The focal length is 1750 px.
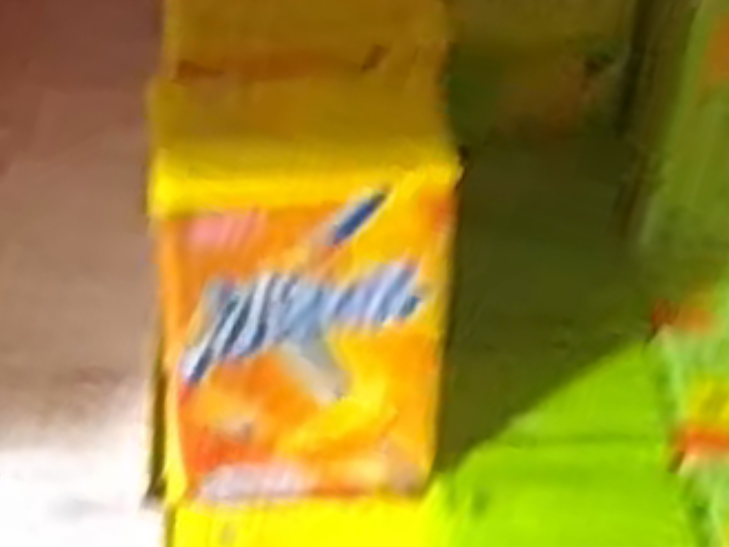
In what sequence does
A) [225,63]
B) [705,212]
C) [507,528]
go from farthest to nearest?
[705,212] > [507,528] > [225,63]

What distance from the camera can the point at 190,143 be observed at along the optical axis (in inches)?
14.71

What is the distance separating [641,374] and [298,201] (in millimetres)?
142

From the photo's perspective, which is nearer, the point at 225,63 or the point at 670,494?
the point at 225,63

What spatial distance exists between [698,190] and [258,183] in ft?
0.531

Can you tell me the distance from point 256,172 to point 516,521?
0.122 m

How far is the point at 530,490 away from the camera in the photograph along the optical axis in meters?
0.443

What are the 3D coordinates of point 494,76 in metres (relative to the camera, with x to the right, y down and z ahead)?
(0.036, -0.055, 0.501)

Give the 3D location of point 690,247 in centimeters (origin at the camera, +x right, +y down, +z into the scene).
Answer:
(9.0, -0.7, 50.0)

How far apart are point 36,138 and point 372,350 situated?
16.2 cm

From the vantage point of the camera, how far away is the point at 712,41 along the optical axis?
0.448 meters

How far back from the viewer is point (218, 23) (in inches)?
15.91

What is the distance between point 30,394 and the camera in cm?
45.5

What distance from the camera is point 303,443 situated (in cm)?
42.9

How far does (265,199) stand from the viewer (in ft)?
1.208

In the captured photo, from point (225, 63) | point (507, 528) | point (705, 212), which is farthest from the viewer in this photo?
point (705, 212)

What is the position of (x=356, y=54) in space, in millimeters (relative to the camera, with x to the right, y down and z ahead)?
(-2, -49, 399)

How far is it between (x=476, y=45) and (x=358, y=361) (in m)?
0.122

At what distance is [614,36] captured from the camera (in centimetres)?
49.9

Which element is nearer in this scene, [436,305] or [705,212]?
[436,305]

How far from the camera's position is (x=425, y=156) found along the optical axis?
1.228ft

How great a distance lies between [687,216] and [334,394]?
5.24 inches
